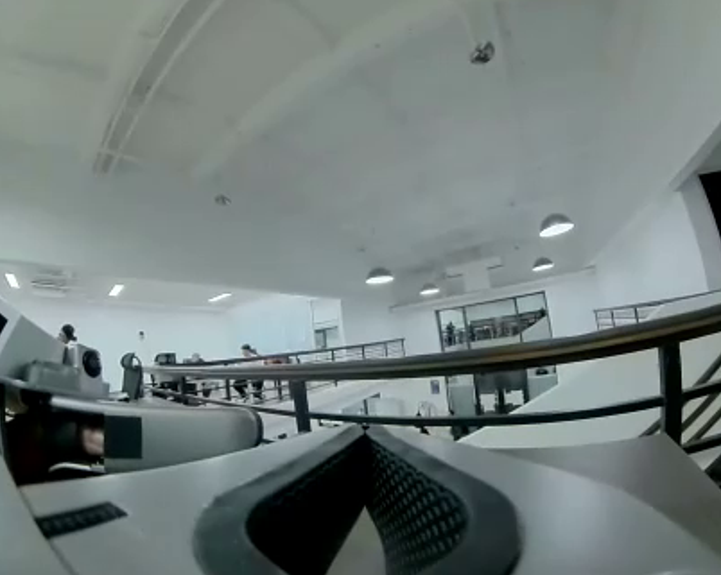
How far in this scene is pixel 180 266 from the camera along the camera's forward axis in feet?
11.48

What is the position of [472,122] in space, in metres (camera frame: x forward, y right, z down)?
(3.110, 1.453, -2.172)

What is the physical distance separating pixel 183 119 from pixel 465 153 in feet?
12.34

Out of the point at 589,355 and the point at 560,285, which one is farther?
the point at 560,285

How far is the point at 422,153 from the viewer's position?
3712 mm

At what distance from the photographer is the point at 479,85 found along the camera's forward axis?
2.53 meters

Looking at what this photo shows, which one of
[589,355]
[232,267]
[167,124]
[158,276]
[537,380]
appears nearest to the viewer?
[589,355]

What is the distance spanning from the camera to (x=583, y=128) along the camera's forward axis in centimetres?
291.5

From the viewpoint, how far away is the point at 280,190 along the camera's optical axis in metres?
4.24

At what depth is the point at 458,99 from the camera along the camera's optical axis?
2.75m

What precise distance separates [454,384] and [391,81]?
793.1cm

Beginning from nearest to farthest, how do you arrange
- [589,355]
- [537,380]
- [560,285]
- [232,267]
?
[589,355] → [232,267] → [560,285] → [537,380]

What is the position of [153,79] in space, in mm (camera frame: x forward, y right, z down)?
(1728, -1834, -1862)

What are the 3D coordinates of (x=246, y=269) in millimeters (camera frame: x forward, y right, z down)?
(4267, -1865, -302)

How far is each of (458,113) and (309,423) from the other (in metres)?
3.65

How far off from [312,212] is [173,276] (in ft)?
8.76

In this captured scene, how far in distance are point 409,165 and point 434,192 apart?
37.00 inches

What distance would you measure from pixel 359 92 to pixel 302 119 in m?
0.74

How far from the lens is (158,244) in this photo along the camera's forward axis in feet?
10.73

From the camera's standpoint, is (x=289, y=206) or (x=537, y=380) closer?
(x=289, y=206)

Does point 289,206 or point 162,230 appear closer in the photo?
point 162,230

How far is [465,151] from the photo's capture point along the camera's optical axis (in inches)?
144.08

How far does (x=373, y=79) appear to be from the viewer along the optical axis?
248.0cm
